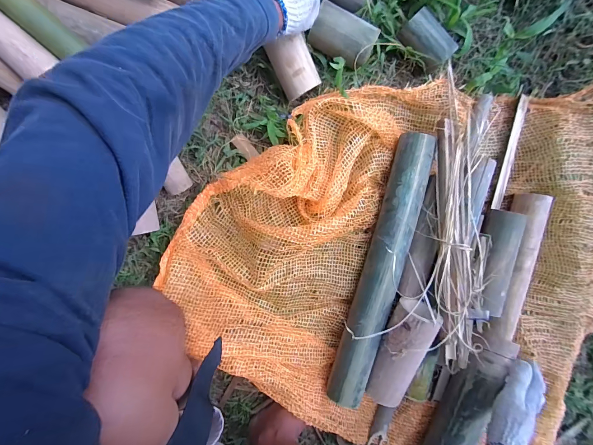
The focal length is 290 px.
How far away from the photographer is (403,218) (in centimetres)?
51.6

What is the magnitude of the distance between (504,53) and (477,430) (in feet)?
2.295

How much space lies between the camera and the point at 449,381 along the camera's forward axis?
599 mm

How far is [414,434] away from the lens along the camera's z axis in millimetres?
617

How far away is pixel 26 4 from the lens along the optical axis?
0.386 metres

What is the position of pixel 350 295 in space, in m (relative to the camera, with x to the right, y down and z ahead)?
(0.104, 0.141, 0.566)

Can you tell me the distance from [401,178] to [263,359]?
0.401 meters

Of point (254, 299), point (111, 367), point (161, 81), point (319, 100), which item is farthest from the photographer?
point (254, 299)

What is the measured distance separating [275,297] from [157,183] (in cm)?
34.2

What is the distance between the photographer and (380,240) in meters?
0.529

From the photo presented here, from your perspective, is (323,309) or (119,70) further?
(323,309)

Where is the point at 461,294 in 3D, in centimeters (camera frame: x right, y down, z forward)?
(28.2, 12.4, 50.1)

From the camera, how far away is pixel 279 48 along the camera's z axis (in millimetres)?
475

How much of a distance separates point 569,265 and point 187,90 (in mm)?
726

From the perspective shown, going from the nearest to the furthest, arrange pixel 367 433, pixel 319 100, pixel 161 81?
pixel 161 81 < pixel 319 100 < pixel 367 433

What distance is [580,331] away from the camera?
0.613 metres

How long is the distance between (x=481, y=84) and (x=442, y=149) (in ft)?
0.548

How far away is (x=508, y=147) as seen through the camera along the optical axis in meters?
0.588

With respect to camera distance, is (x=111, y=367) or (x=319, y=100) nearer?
(x=111, y=367)

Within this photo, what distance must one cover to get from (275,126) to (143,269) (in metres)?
0.350

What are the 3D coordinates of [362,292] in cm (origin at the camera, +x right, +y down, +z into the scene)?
(12.2, 12.9, 54.1)

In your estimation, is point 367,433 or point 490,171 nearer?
point 490,171

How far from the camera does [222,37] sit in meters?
0.294
